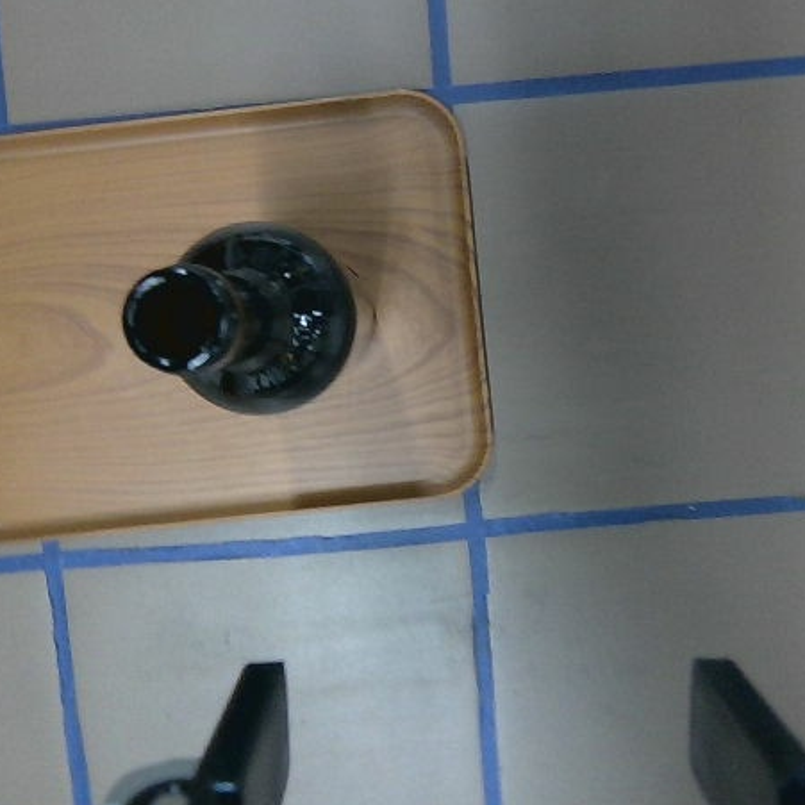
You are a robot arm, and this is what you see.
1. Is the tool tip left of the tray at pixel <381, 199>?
No.
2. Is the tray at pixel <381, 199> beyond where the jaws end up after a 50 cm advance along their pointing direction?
No.
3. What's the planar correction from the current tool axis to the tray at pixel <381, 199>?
Left by 3.4 cm, then up by 13.4 cm.
